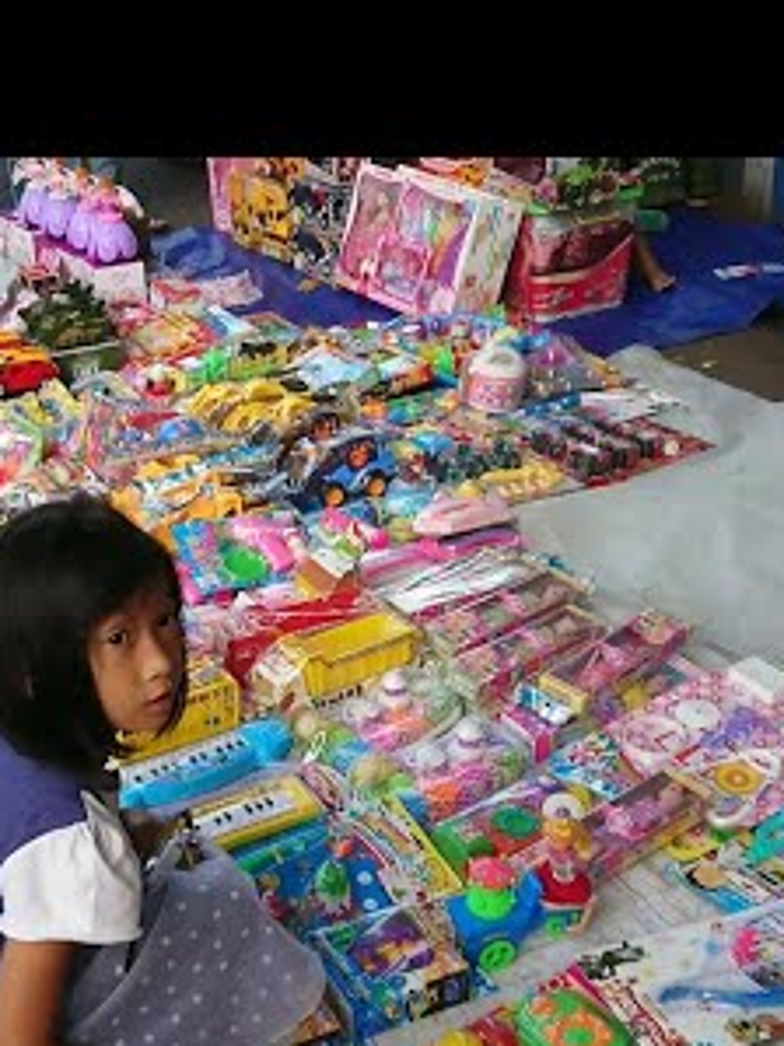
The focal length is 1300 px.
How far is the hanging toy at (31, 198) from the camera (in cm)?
483.2
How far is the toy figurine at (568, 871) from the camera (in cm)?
216.4
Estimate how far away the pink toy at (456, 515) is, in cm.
323.9
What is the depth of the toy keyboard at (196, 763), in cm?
247.5
